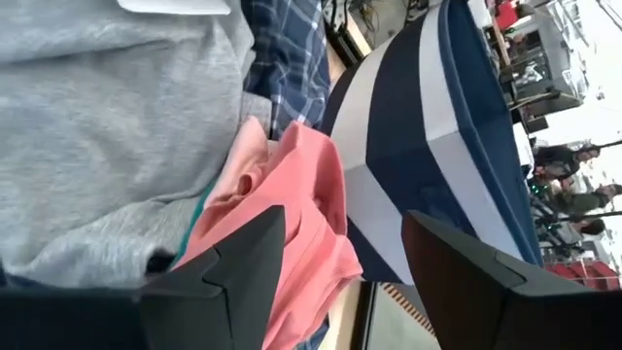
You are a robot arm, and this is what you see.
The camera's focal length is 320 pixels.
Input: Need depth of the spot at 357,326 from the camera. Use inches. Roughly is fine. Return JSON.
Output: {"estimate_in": 19}
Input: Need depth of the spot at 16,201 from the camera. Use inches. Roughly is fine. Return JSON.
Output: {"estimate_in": 5}
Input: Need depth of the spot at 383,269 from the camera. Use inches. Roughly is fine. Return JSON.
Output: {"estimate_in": 17}
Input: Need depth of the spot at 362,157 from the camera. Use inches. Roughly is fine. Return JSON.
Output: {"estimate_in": 13}
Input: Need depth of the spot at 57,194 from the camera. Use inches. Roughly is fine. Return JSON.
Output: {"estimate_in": 5}
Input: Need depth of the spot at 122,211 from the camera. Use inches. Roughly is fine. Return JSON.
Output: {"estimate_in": 6}
